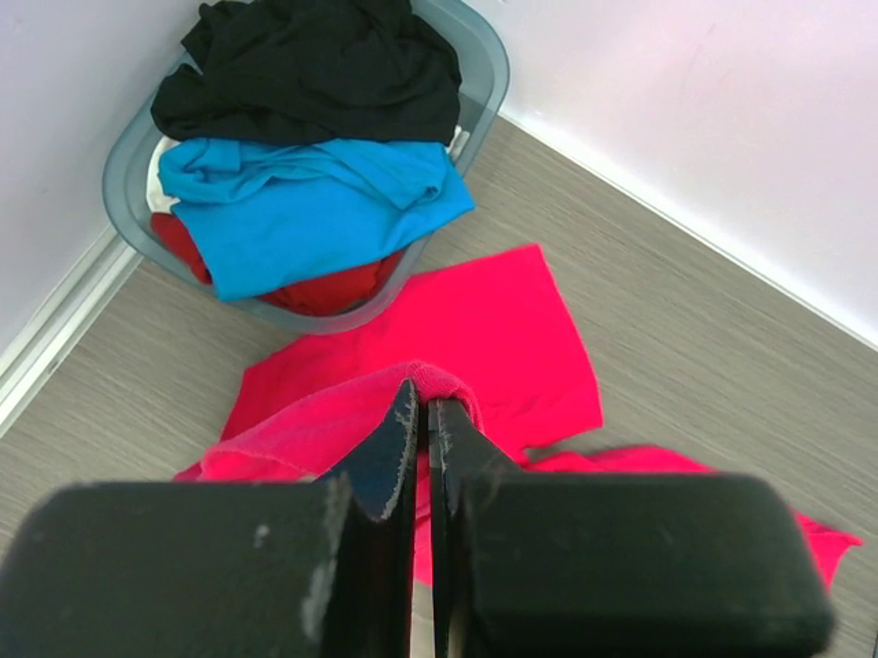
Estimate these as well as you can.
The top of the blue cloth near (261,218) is 11 centimeters above the floor.
